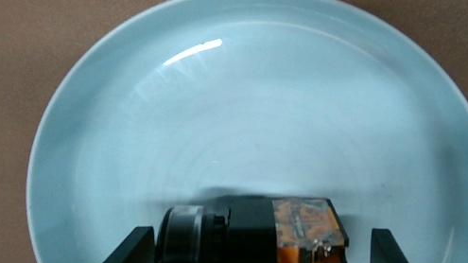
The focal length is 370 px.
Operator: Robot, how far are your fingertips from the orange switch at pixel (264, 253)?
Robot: about 42 mm
